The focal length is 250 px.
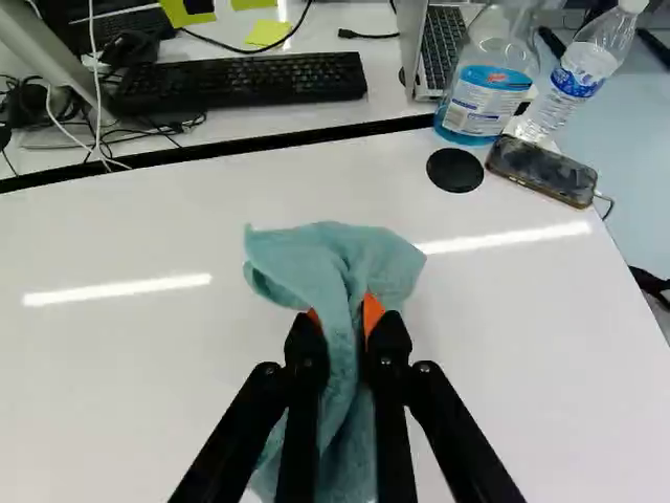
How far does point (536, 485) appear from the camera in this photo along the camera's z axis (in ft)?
0.837

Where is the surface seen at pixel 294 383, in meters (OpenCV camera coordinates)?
(-0.023, 0.056, 0.114)

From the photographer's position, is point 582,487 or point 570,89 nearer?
point 582,487

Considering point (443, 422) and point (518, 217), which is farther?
point (518, 217)

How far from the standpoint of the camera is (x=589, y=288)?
1.090 feet

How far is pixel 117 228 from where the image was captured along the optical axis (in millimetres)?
370

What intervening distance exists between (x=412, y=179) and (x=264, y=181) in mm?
237

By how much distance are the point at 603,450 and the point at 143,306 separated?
1.899 ft

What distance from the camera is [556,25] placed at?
1588 mm

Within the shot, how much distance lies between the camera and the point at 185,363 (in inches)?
11.89

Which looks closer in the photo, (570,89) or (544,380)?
(544,380)

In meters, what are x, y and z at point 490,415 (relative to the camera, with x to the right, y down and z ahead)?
(0.165, 0.175, 0.281)

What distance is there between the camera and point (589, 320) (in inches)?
12.50

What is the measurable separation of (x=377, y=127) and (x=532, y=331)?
1.290 ft

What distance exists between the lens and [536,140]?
40.7 centimetres

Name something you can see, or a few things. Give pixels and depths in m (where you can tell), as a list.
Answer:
- green towel (326,258)
- spray bottle (487,93): 0.338 m
- white counter (127,366): 0.301 m
- phone (540,171): 0.388 m

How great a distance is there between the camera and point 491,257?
1.147 ft

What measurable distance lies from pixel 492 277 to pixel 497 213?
10.4 cm
